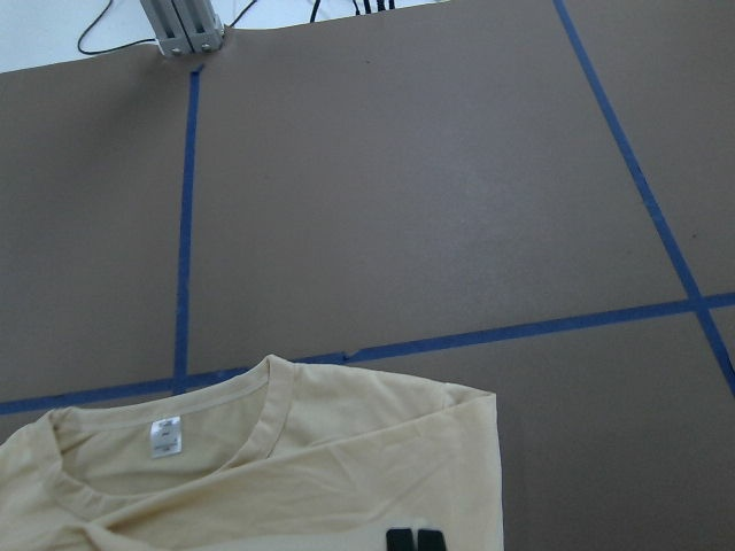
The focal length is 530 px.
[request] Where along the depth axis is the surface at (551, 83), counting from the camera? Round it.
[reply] That's 0.52 meters.
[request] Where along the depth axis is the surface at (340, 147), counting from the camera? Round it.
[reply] That's 0.50 meters.
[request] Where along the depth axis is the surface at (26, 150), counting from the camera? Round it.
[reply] That's 0.54 meters.
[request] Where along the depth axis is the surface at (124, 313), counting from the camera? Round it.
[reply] That's 0.43 meters.
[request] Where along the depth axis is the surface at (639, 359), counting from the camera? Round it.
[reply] That's 0.38 meters.
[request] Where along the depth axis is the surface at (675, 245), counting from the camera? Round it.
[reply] That's 0.42 meters.
